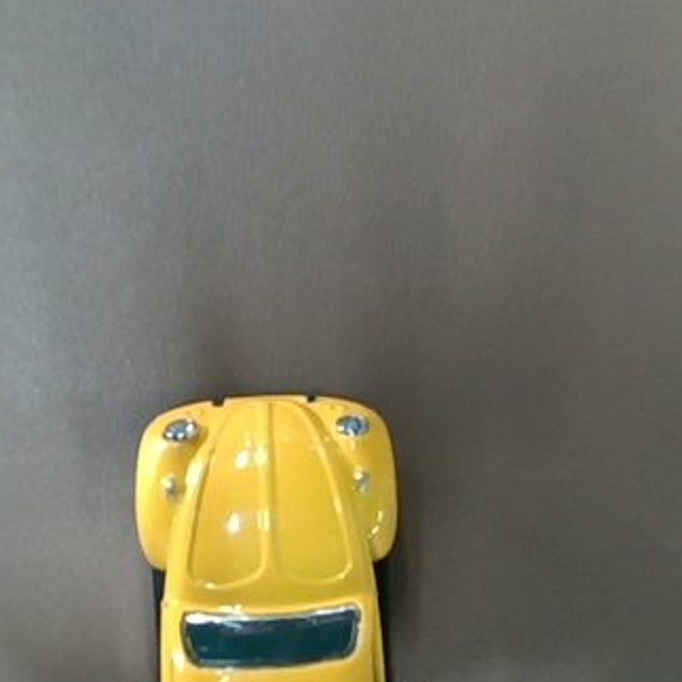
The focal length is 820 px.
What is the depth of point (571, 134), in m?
0.16
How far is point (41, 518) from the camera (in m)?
0.16
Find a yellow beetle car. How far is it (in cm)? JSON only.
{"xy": [264, 493], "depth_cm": 13.3}
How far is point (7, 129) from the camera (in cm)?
14.9
